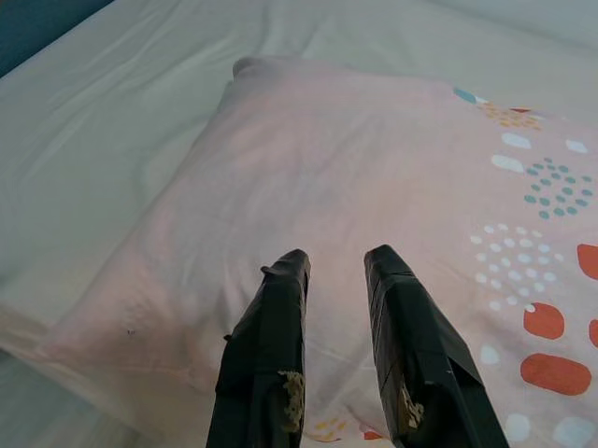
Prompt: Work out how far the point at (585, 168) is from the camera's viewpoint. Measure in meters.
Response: About 0.309 meters from the camera.

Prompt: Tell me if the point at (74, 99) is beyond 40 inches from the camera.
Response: no

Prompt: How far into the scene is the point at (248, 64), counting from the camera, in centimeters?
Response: About 45.0 centimeters from the camera.

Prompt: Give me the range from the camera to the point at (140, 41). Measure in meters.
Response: About 0.644 meters from the camera.

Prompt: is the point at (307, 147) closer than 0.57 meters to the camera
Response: yes

